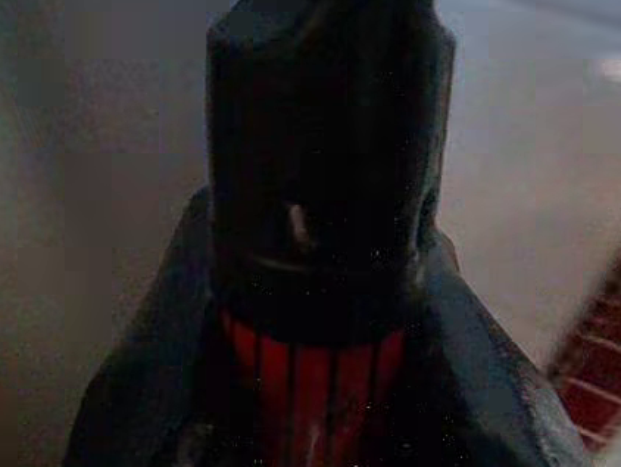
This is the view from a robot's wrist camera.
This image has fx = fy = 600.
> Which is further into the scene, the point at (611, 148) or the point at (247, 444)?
the point at (611, 148)
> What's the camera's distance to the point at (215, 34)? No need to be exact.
about 2 inches
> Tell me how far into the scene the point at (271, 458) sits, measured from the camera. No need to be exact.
about 3 inches
